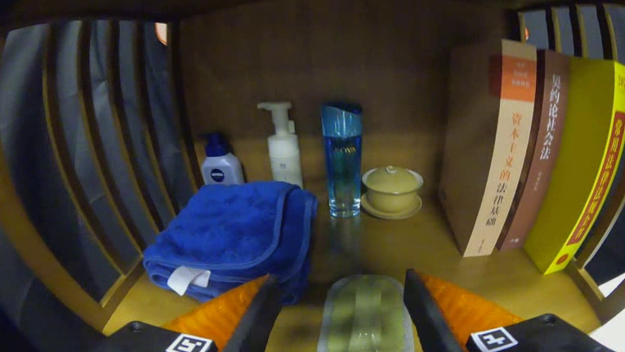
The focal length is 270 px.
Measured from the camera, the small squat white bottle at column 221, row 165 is 399 millimeters away.
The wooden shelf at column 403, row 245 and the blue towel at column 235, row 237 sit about 206 millimeters from each other.
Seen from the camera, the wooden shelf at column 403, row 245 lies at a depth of 319 millimeters.
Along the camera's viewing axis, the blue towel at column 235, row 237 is 253 millimeters out.
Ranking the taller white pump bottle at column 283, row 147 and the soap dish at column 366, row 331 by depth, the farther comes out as the taller white pump bottle.
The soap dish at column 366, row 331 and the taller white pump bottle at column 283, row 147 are 294 millimeters apart.
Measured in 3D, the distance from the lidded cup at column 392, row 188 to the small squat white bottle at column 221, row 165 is 256 millimeters.
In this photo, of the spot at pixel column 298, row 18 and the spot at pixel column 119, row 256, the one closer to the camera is the spot at pixel column 119, row 256.
